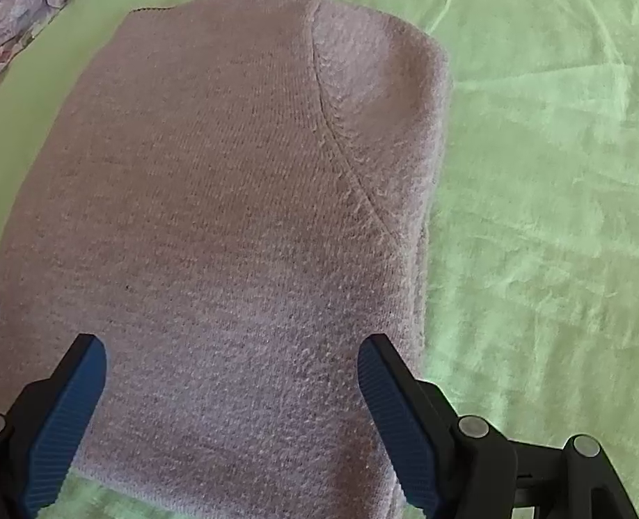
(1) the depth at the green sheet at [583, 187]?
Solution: 21.3 centimeters
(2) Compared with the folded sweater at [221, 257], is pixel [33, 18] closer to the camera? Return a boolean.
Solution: false
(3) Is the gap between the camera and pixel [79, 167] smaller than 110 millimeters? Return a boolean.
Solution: false
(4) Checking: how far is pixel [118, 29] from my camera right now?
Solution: 27.1 centimeters
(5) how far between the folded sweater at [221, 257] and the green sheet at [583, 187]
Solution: 20.4 centimeters
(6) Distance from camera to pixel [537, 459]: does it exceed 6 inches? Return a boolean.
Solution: false
